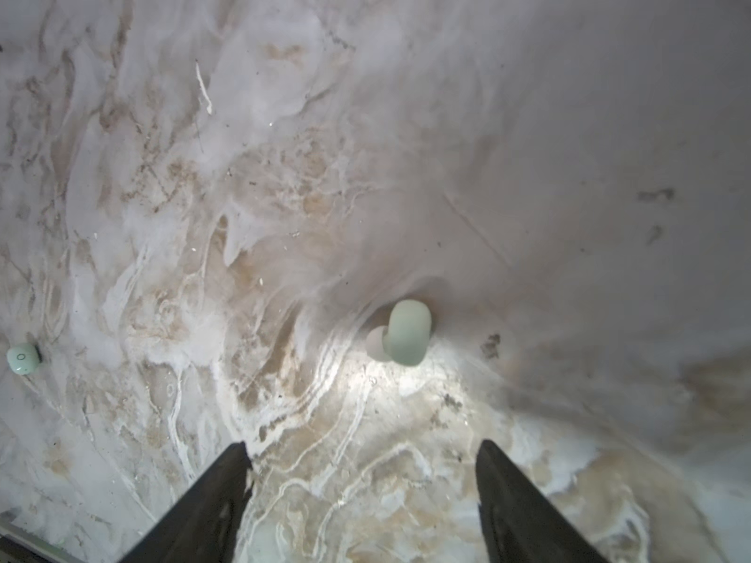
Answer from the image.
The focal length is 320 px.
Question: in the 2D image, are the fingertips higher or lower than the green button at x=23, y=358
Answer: In the 2D image, the fingertips appear lower than the green button at x=23, y=358.

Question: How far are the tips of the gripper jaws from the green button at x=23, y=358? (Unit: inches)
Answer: It measures 10.9 in.

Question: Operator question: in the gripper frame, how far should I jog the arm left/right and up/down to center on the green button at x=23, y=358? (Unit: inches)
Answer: It's 9.5 in left and 2.5 in down.

